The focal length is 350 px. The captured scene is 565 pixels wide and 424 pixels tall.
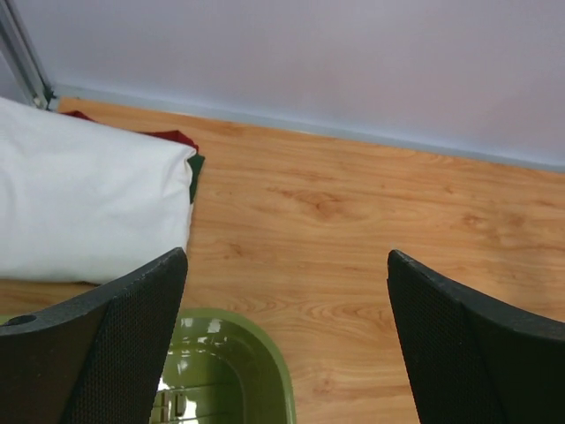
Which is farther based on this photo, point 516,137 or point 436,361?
point 516,137

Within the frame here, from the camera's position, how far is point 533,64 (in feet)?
1.83

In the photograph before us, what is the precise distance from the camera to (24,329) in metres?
0.07

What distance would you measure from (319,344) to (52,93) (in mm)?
584

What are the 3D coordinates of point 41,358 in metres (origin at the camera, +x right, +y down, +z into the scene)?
(-0.045, 0.026, 0.062)

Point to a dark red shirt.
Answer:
(172,136)

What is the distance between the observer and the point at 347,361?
48.1cm

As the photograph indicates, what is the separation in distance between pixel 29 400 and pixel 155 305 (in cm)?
5.3

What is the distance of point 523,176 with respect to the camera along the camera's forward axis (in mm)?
763

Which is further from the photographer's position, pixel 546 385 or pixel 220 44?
pixel 220 44

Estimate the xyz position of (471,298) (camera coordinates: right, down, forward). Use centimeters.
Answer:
(5.0, 2.3, 9.4)

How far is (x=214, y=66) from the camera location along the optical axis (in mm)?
544

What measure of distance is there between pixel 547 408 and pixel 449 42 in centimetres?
58.1

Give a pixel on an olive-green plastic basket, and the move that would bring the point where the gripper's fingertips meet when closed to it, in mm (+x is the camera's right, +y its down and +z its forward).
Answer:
(266, 362), offset (-19, 115, 164)

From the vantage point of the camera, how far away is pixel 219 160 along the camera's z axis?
0.57 m

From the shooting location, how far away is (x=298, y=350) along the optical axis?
0.47m

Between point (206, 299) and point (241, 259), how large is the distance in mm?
77

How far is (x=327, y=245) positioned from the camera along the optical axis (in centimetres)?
55.5
